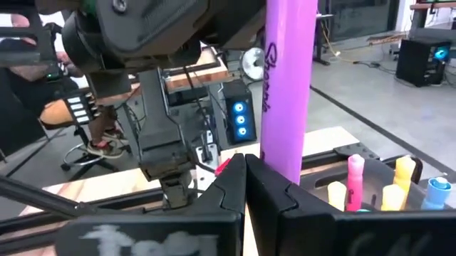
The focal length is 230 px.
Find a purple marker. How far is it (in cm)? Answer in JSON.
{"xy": [290, 13], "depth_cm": 7.6}
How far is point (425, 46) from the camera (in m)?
2.505
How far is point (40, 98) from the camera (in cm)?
158.1
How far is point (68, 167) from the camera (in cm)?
216.7
